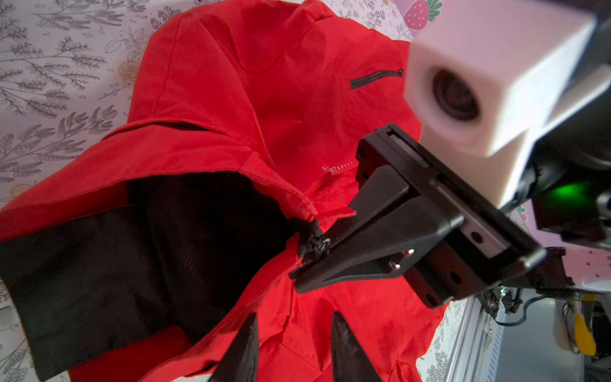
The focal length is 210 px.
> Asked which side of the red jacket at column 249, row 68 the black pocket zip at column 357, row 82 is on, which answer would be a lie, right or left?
Left.
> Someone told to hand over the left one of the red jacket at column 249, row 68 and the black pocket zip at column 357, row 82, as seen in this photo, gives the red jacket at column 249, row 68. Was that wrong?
No.
